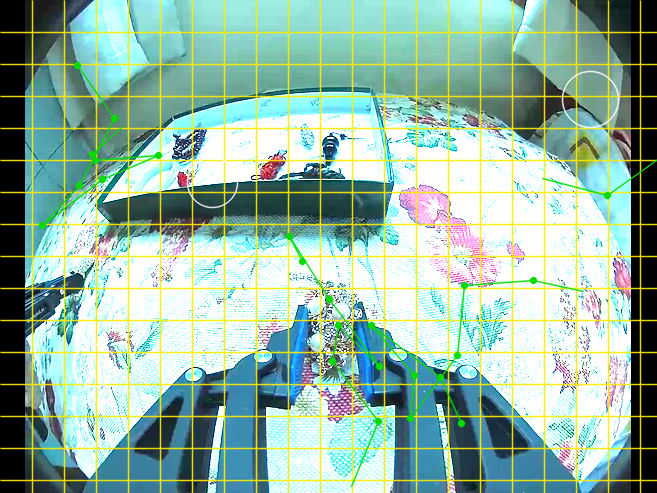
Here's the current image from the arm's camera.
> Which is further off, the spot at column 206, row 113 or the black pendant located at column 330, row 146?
The spot at column 206, row 113.
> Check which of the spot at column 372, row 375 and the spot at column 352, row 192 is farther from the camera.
The spot at column 352, row 192.
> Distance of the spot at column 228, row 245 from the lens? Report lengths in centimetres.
16.4 centimetres.
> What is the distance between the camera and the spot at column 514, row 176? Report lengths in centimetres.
20.2 centimetres.
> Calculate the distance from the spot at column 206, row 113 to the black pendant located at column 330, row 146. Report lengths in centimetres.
24.2 centimetres.
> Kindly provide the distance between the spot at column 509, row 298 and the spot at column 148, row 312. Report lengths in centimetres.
26.9 centimetres.
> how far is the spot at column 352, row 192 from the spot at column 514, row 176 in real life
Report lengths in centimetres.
22.0 centimetres.
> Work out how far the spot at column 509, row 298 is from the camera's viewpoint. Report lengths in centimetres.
12.7 centimetres.
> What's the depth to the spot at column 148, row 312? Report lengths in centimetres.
13.4 centimetres.
